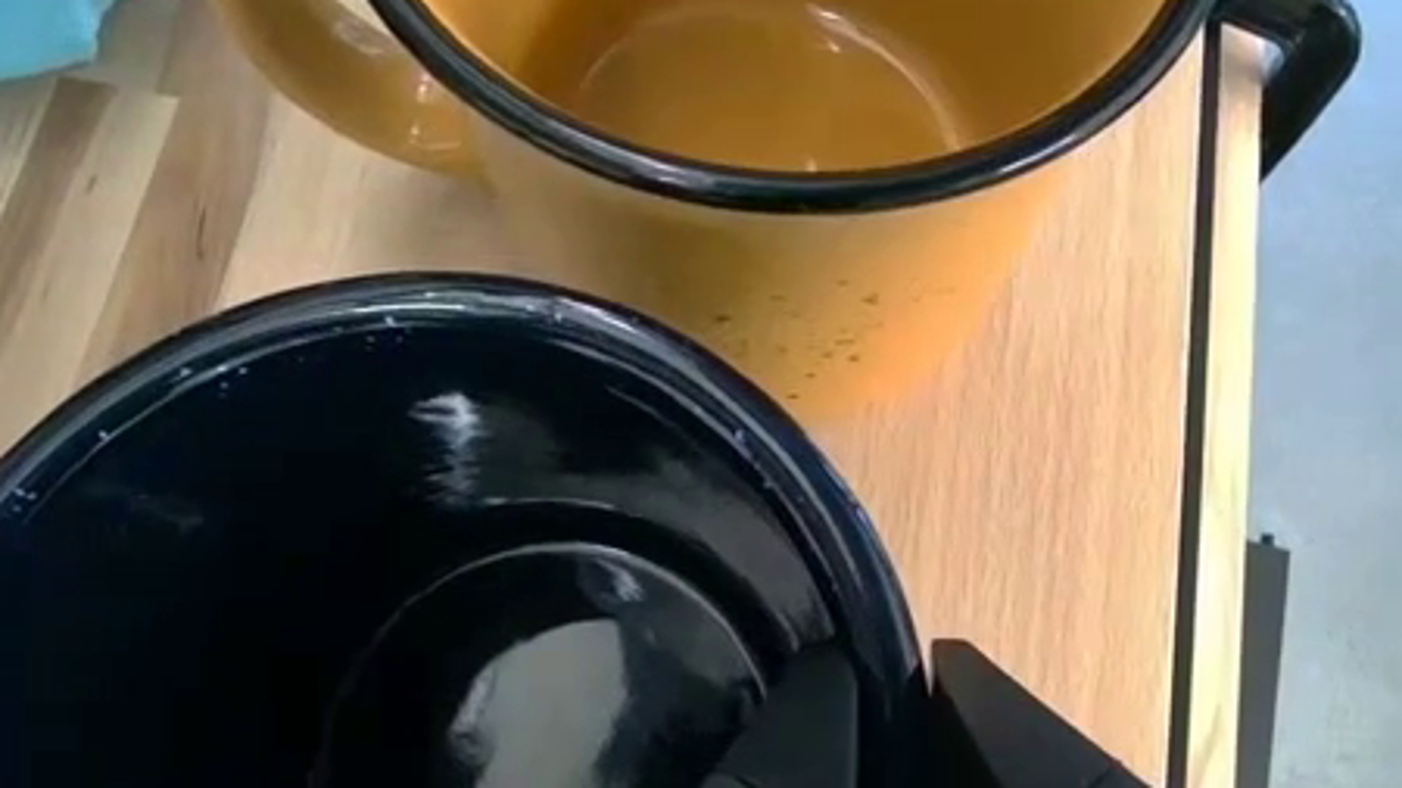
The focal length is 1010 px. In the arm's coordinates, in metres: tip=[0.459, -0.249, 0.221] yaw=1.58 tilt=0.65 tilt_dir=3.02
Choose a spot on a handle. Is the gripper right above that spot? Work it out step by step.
Handle: at (1282, 1)
Going straight down, the gripper lands at: (758, 772)
Gap right in the picture ≈ 0.190 m
Gap up in the picture ≈ 0.282 m
Picture right, in the arm's axes = (cos(yaw), sin(yaw)) = (cos(1.58), sin(1.58)) = (-0.009, 1.000)
Picture up, in the arm's axes = (-sin(yaw), cos(yaw)) = (-1.000, -0.009)
Move = gap right × picture right + gap up × picture up = 0.190 × (-0.009, 1.000) + 0.282 × (-1.000, -0.009) = (-0.284, 0.187) m
Goal = tip + move = (0.459, -0.249) + (-0.284, 0.187) = (0.175, -0.062) m
Length of the move = √((-0.284)² + 0.187²) = 0.340 m
Lined up (within 0.02 m)? 0.340 ≥ 0.02, so no
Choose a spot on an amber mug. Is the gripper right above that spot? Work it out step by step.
Amber mug: at (761, 129)
Going straight down, the gripper lands at: (758, 772)
Gap right in the picture ≈ -0.012 m
Gap up in the picture ≈ 0.118 m
Picture right, in the arm's axes = (cos(yaw), sin(yaw)) = (cos(1.58), sin(1.58)) = (-0.009, 1.000)
Picture up, in the arm's axes = (-sin(yaw), cos(yaw)) = (-1.000, -0.009)
Move = gap right × picture right + gap up × picture up = -0.012 × (-0.009, 1.000) + 0.118 × (-1.000, -0.009) = (-0.118, -0.013) m
Goal = tip + move = (0.459, -0.249) + (-0.118, -0.013) = (0.341, -0.262) m
Length of the move = √((-0.118)² + (-0.013)²) = 0.119 m
Lined up (within 0.02 m)? 0.119 ≥ 0.02, so no
